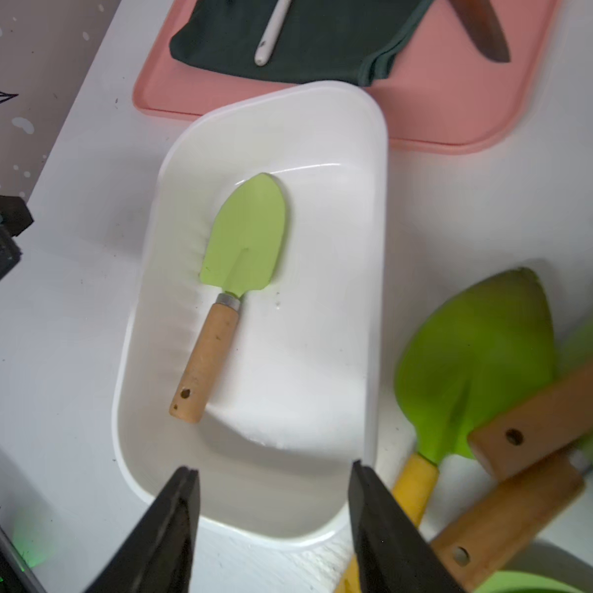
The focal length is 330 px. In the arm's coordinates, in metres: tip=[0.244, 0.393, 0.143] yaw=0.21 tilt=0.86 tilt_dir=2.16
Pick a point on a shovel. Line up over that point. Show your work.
Shovel: pixel (477, 359)
Spot straight below the gripper: (352, 445)
Error right in the picture ~ 0.073 m
Error up in the picture ~ 0.046 m
Picture right, in the arm's axes = (cos(yaw), sin(yaw)) = (cos(0.21), sin(0.21)) = (0.978, 0.208)
Picture up, in the arm's axes = (-sin(yaw), cos(yaw)) = (-0.208, 0.978)
Move = error right * picture right + error up * picture up = 0.073 * (0.978, 0.208) + 0.046 * (-0.208, 0.978) = (0.062, 0.060) m
Target = tip + move = (0.244, 0.393) + (0.062, 0.060) = (0.306, 0.453) m
Length of the move = sqrt(0.062**2 + 0.060**2) = 0.086 m
Lined up to begin with (within 0.02 m)? 0.086 >= 0.02, so no
